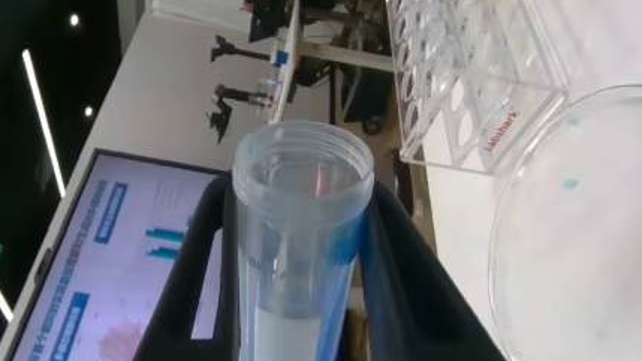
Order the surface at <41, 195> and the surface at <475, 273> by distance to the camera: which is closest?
surface at <475, 273>
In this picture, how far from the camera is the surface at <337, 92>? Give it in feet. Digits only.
16.1
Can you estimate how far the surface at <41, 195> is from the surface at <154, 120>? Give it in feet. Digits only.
8.4
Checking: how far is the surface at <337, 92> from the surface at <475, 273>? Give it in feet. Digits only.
15.2
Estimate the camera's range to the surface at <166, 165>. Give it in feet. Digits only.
11.3
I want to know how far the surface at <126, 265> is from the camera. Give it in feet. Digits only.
9.4
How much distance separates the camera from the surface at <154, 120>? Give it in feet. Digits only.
12.6
